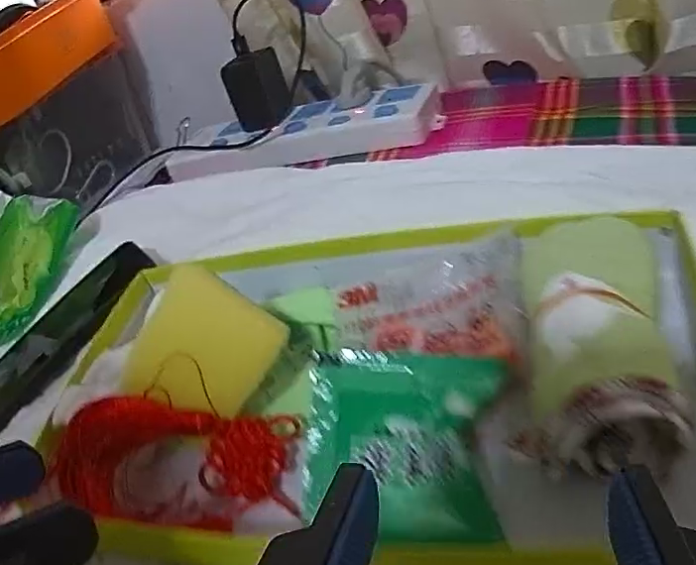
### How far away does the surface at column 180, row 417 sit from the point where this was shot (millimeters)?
Roughly 226 millimeters

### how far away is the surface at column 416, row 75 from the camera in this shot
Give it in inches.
Roughly 21.6 inches

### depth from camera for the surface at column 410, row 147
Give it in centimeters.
Roughly 46.7 centimeters

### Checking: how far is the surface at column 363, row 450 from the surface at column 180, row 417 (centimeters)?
Roughly 7.3 centimeters

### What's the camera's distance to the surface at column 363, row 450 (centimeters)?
Roughly 20.7 centimeters

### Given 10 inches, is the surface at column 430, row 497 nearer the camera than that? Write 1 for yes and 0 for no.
1

